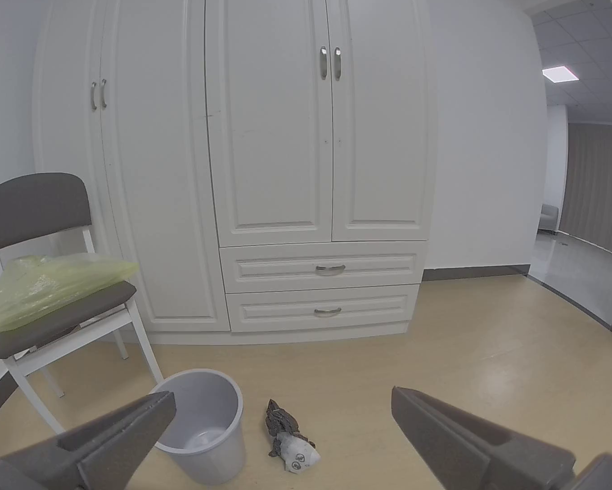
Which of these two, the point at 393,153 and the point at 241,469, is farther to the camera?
the point at 393,153

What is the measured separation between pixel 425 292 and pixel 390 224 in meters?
0.828

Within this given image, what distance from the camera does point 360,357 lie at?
0.869 meters

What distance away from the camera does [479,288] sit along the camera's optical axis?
147.0cm

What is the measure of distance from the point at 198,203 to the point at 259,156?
25.6 centimetres

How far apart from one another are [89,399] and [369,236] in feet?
4.014

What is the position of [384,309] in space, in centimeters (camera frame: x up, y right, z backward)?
(-26.4, 33.8, -95.1)

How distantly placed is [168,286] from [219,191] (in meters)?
0.419

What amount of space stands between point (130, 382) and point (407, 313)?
119.1cm

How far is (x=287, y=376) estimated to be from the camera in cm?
76.2

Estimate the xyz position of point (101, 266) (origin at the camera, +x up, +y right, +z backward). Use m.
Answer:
(-0.041, -0.534, -0.475)

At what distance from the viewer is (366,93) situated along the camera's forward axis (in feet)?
2.343

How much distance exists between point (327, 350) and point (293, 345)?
14.6cm

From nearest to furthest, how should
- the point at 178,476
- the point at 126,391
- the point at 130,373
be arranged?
the point at 178,476 < the point at 126,391 < the point at 130,373

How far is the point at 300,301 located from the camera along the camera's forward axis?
887 mm

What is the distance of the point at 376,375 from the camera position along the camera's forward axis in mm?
774

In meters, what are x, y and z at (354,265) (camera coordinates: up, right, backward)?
(-0.076, 0.183, -0.874)

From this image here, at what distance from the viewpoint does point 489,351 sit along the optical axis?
33.90 inches

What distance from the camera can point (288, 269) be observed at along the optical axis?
0.843m

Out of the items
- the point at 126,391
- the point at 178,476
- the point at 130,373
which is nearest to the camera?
the point at 178,476

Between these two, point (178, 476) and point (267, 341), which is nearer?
point (178, 476)

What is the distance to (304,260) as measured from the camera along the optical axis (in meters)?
0.843

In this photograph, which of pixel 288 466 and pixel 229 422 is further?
pixel 229 422
